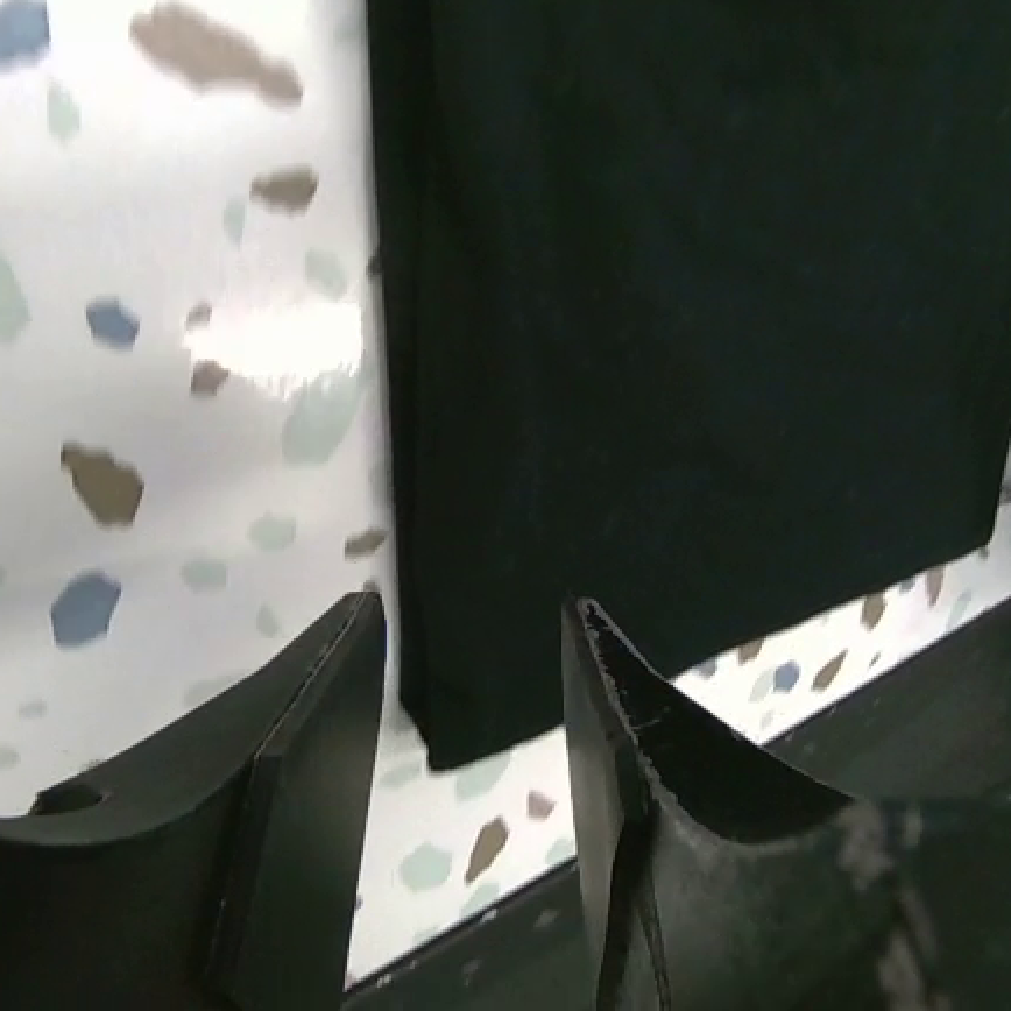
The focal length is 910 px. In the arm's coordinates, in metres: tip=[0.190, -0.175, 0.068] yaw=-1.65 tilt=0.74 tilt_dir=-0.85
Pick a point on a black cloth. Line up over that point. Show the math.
Black cloth: pixel (725, 159)
Going straight down, the gripper lands at: (320, 488)
Gap right in the picture ≈ 0.112 m
Gap up in the picture ≈ 0.069 m
Picture right, in the arm's axes = (cos(yaw), sin(yaw)) = (cos(-1.65), sin(-1.65)) = (-0.079, -0.997)
Picture up, in the arm's axes = (-sin(yaw), cos(yaw)) = (0.997, -0.079)
Move = gap right × picture right + gap up × picture up = 0.112 × (-0.079, -0.997) + 0.069 × (0.997, -0.079) = (0.060, -0.117) m
Target = tip + move = (0.190, -0.175) + (0.060, -0.117) = (0.250, -0.292) m
Length of the move = √(0.060² + (-0.117)²) = 0.131 m
Lined up before the move (within 0.02 m)? 0.131 ≥ 0.02, so no
